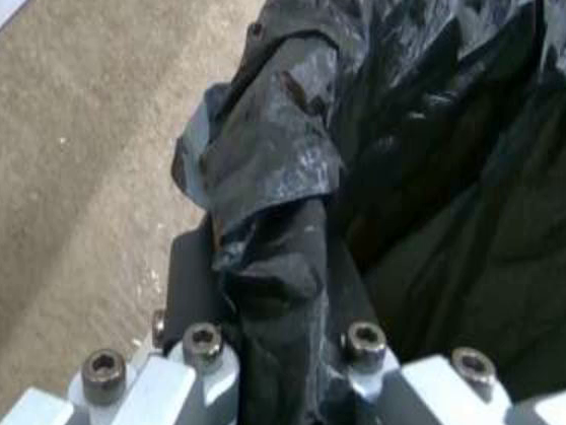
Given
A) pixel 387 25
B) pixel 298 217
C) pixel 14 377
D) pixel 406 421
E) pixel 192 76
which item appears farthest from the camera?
pixel 192 76

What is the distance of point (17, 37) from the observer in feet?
1.46

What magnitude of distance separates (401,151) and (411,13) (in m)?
0.04

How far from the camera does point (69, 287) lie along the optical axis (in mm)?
391

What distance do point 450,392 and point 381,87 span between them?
0.290 feet

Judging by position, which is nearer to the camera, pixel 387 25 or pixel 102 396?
pixel 102 396

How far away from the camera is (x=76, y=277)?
15.64 inches

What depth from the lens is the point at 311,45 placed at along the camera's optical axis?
0.12 meters

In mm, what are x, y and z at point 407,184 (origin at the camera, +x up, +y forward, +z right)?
(8, 193, 45)

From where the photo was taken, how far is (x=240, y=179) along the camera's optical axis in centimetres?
10.8

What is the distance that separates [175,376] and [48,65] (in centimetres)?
44.3

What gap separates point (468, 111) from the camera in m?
0.18

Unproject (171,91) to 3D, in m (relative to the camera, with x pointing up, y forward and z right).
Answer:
(0.098, 0.527, -0.121)

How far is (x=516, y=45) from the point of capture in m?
0.18

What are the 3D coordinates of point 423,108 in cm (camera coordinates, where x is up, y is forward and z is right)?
(2.6, 17.2, 4.5)

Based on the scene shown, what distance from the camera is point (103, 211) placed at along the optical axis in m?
0.43

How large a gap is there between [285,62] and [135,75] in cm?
42.4

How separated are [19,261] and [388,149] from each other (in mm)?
322

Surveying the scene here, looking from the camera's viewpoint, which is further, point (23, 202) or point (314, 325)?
point (23, 202)

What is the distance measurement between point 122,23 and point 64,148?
144 mm

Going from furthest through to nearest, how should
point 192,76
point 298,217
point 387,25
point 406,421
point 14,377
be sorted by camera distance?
point 192,76
point 14,377
point 387,25
point 298,217
point 406,421

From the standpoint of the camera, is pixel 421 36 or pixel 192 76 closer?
pixel 421 36

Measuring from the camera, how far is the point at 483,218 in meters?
0.21
